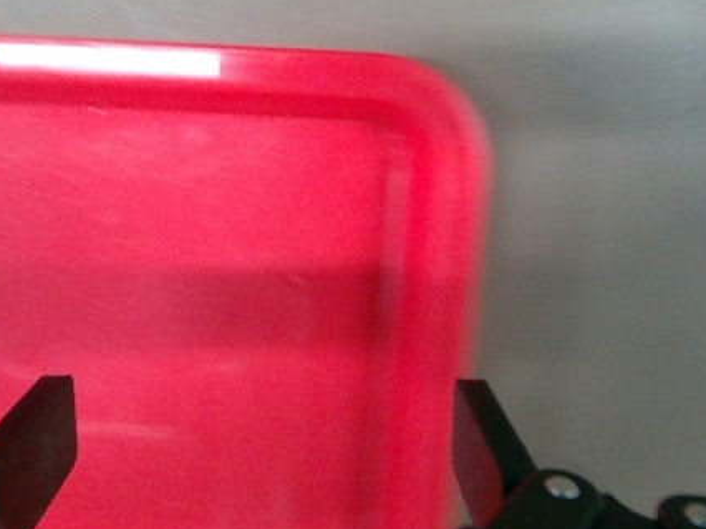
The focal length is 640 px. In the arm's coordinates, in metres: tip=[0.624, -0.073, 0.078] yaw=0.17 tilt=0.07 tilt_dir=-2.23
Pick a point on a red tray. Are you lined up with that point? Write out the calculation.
Red tray: pixel (221, 234)
Where the gripper would land: (288, 309)
Gap right in the picture ≈ -0.024 m
Gap up in the picture ≈ 0.031 m
Picture right, in the arm's axes = (cos(yaw), sin(yaw)) = (cos(0.17), sin(0.17)) = (0.986, 0.169)
Picture up, in the arm's axes = (-sin(yaw), cos(yaw)) = (-0.169, 0.986)
Move = gap right * picture right + gap up * picture up = -0.024 * (0.986, 0.169) + 0.031 * (-0.169, 0.986) = (-0.029, 0.027) m
Target = tip + move = (0.624, -0.073) + (-0.029, 0.027) = (0.595, -0.046) m
Length of the move = sqrt((-0.029)^2 + 0.027^2) = 0.040 m
Lined up (within 0.02 m)? 0.040 >= 0.02, so no
